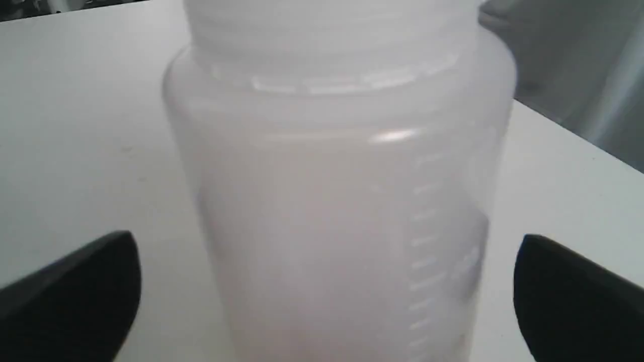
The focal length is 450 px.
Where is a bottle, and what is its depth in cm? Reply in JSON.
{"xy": [338, 97], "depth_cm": 41.7}
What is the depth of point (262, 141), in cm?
35.4
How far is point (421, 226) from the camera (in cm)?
26.8
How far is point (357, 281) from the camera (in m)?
0.234
